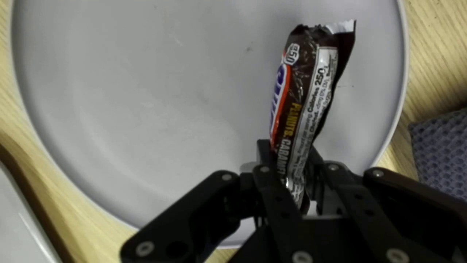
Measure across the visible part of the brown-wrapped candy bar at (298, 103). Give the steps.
Actual span ≈ 2.8 cm
Edge pixels: (273, 95), (327, 113)
Span in pixels = √((327 - 273)² + (113 - 95)²) = 57 px
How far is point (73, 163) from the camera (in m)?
0.216
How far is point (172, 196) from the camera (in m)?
0.227
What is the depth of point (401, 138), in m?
0.197
